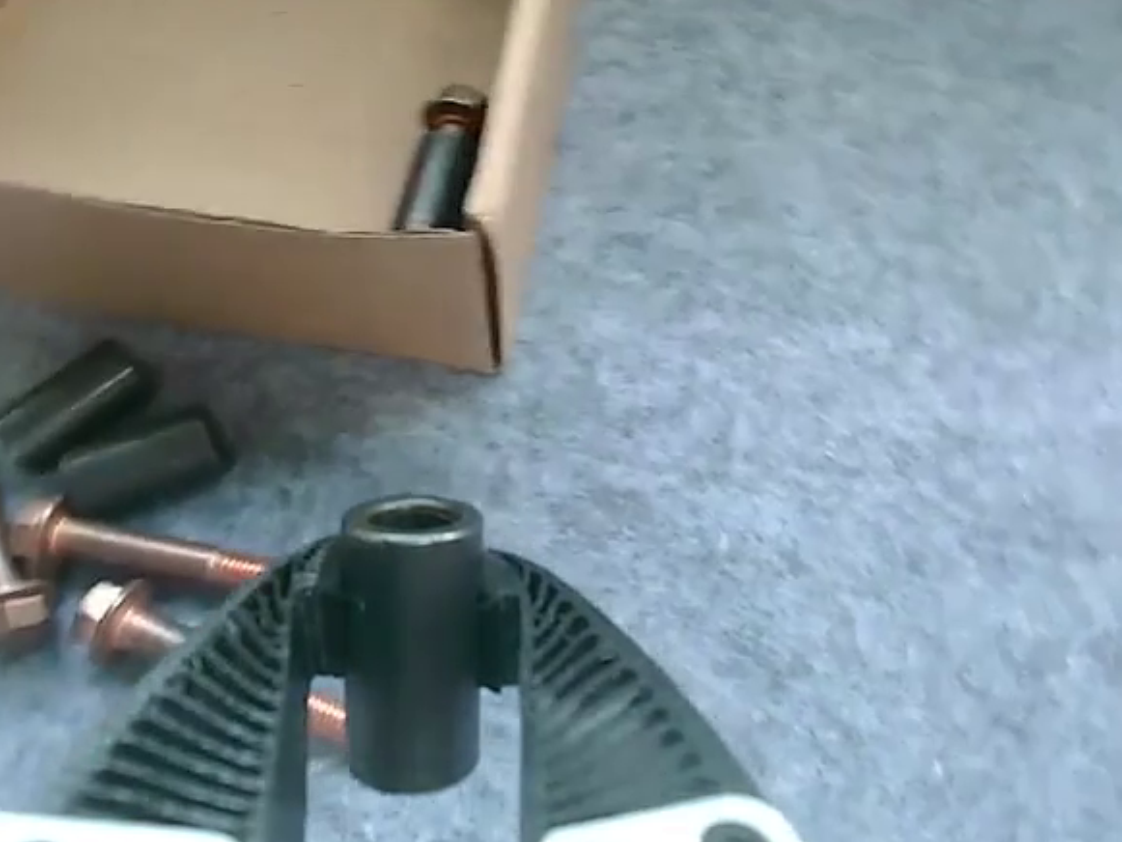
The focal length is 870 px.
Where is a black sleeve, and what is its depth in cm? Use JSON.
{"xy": [410, 642], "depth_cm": 11.2}
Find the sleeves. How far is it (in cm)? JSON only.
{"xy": [149, 466], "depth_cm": 20.6}
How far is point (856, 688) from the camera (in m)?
0.19
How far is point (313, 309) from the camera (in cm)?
21.0
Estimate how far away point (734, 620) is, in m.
0.19
